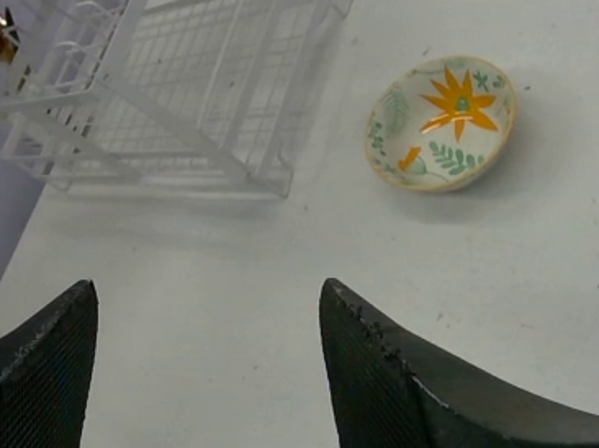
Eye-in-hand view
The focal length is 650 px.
- L/R offset to the bowl at (441, 125): Right: 19.2 centimetres
- the bowl at (441, 125) distance to camera: 54.5 centimetres
